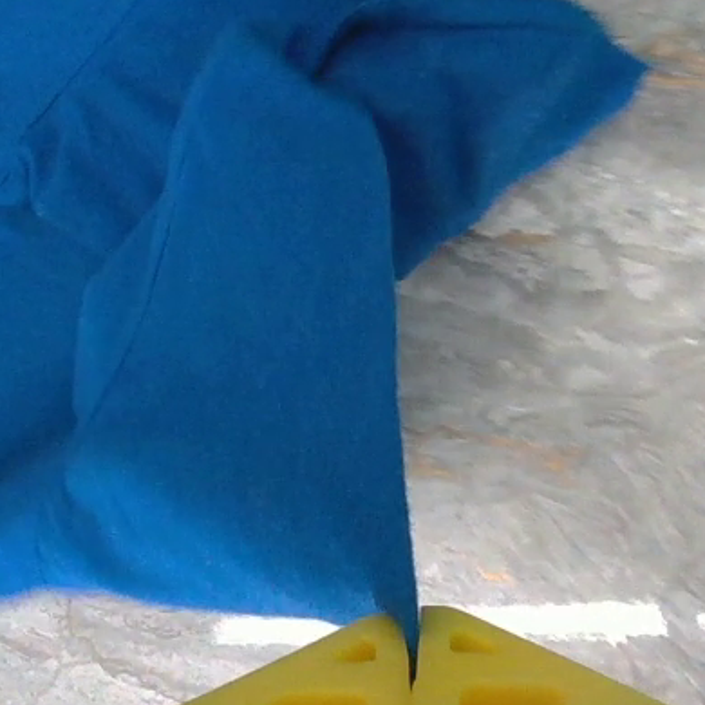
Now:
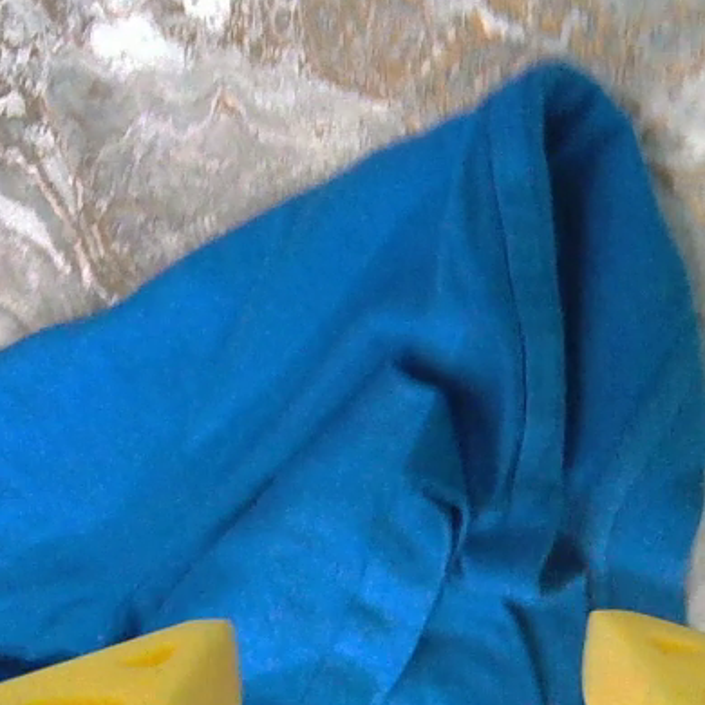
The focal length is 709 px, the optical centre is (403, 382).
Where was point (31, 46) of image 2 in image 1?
out of view
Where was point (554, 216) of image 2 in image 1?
out of view
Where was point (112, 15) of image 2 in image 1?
out of view
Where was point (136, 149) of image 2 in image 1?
out of view
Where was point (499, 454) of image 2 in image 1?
out of view
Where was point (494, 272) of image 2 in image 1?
out of view
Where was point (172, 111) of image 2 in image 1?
out of view
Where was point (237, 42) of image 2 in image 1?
out of view
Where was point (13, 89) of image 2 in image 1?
out of view
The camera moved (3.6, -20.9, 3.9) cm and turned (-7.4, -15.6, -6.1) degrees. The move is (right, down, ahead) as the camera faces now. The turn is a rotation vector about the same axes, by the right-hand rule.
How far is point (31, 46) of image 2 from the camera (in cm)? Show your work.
Match in image 1: out of view, so can't triangulate
Estimated depth: about 22.2 cm
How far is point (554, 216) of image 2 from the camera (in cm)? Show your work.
Match in image 1: out of view, so can't triangulate
Estimated depth: about 14.5 cm
